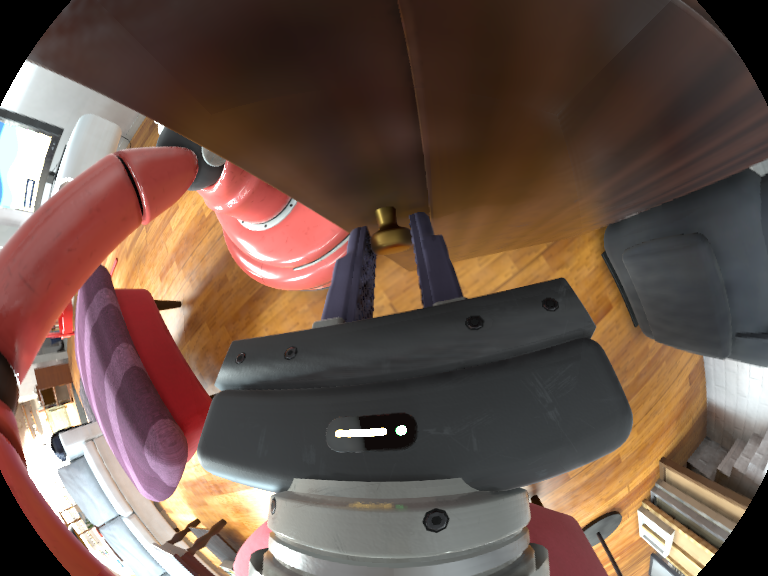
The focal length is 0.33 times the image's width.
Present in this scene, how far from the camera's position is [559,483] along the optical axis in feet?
1.75

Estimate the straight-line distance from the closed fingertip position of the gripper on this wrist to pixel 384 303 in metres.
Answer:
0.51

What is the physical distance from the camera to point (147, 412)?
1.146 ft

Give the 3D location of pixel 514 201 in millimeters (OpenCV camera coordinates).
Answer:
(84, -56, 144)

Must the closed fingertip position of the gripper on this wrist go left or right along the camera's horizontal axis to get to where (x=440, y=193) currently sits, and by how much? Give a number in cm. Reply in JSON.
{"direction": "right", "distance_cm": 2.2}

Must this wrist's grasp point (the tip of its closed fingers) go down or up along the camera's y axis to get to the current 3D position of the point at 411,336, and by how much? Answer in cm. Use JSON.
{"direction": "down", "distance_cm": 4.4}

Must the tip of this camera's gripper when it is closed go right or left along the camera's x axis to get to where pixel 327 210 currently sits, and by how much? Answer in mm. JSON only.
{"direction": "left", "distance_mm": 33}

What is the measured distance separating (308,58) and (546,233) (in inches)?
15.01

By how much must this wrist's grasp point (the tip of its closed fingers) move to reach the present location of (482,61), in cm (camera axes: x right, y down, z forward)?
(1.6, -1.5, -11.3)

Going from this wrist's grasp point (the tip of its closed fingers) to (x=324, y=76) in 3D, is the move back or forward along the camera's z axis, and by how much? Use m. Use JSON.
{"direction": "back", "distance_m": 0.108}

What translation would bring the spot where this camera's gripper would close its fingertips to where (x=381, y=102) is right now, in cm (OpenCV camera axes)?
(-0.5, -1.5, -9.6)

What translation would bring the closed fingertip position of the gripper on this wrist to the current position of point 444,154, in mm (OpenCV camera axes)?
(16, -14, -72)

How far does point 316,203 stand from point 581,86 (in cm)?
11.2

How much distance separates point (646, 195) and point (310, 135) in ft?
0.98

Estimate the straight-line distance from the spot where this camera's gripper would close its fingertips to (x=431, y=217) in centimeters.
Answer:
3.0

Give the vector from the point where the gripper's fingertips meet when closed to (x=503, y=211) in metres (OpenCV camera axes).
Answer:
(0.082, -0.023, 0.017)

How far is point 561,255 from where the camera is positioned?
0.56m

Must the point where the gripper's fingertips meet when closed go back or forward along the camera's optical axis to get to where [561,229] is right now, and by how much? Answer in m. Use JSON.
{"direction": "forward", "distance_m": 0.151}

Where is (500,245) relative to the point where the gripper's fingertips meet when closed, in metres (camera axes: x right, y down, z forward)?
(0.177, -0.034, 0.218)

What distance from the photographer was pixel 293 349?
69mm
